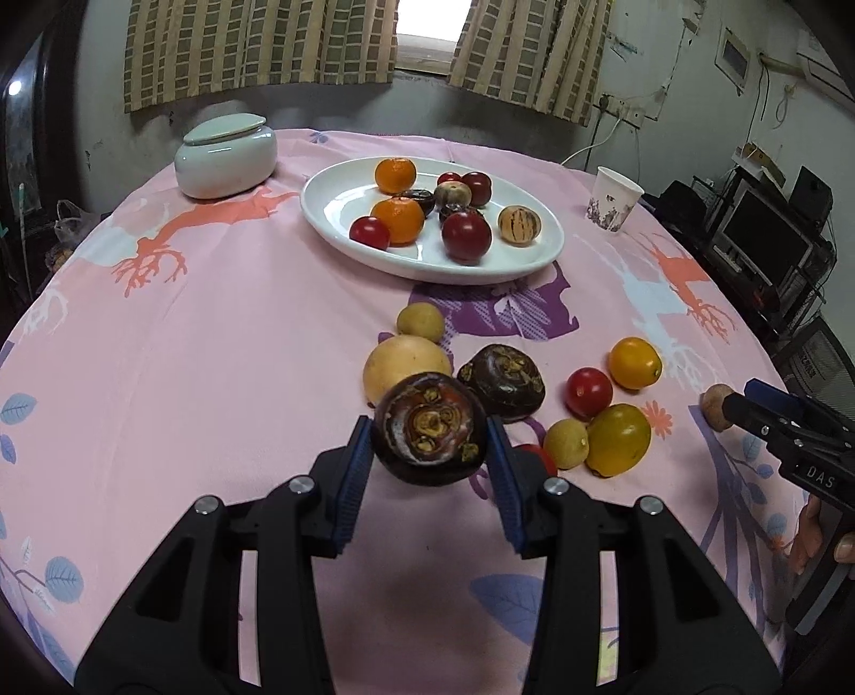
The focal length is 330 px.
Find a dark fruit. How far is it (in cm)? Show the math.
Location: (428, 433)
Edges: (372, 429), (486, 429)
Apparent size = 486 - 372 = 114 px
Real size ≈ 3.8 cm
Distance from the camera = focal length * real size / apparent size = 330 * 3.8 / 114 = 11.0 cm
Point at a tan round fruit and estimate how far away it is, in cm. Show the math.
Location: (399, 358)
Edges: (363, 379), (440, 349)
Apparent size = sqrt((440 - 363)^2 + (379 - 349)^2) = 83 px
Real size ≈ 4.2 cm
Distance from the camera = focal length * real size / apparent size = 330 * 4.2 / 83 = 16.7 cm
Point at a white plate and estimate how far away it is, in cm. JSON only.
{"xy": [340, 194], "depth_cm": 31.3}
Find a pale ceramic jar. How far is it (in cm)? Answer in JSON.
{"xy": [227, 155], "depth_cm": 27.1}
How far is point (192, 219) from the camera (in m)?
0.266
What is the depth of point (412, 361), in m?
0.160
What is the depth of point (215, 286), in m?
0.206
